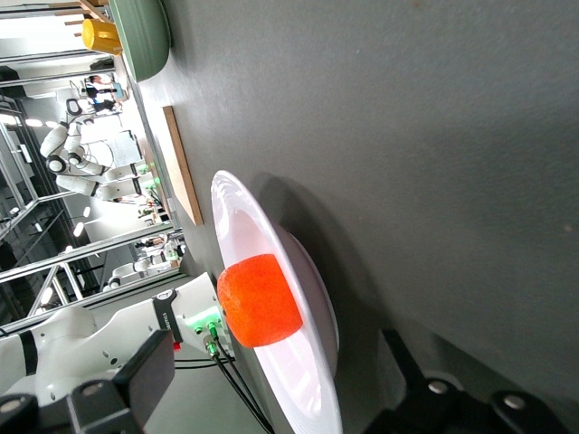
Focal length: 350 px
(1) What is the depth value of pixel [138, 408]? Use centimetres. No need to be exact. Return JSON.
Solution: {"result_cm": 12}
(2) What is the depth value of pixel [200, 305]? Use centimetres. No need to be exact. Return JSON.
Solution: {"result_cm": 80}
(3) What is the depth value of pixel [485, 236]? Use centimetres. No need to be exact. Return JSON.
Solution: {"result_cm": 10}
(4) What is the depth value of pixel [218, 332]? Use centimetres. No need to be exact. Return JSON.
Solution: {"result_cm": 80}
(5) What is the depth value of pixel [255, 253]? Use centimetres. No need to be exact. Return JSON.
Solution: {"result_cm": 30}
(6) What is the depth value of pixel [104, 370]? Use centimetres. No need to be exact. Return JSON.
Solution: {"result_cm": 73}
